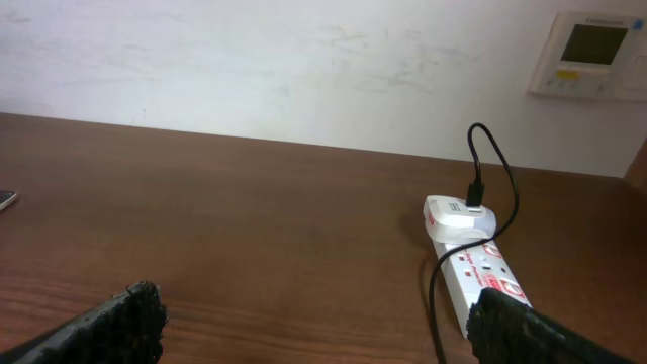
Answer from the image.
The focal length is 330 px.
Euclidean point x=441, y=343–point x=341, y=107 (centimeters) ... 42.1
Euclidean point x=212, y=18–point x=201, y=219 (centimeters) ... 34.3
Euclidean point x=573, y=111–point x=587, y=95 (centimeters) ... 3.4
